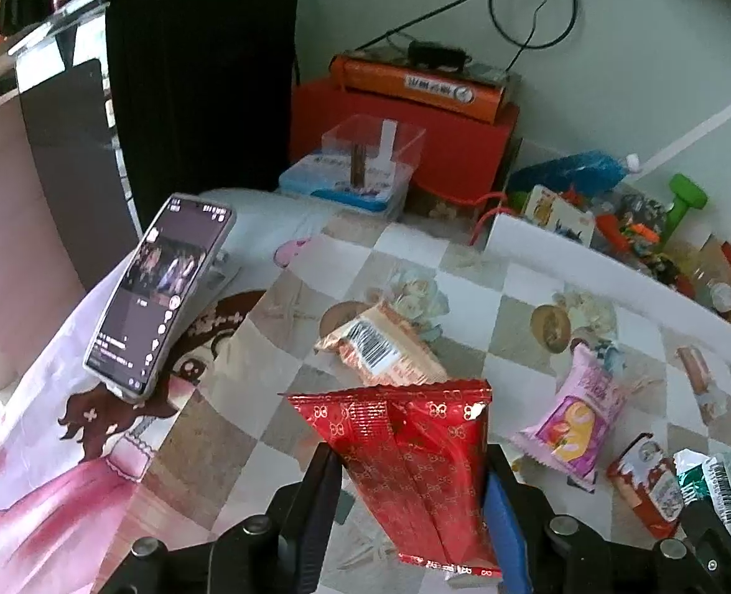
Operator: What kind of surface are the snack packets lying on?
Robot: They are lying on a checked cloth with grey, beige and white squares.
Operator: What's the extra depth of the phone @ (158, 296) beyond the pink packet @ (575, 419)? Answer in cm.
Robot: 4.8 cm
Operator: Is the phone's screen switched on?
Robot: Yes, the phone's screen is on and showing a picture.
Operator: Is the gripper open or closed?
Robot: The gripper is open, with its two fingers apart on either side of a red packet.
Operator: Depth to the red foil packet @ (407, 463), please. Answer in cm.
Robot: 10.0 cm
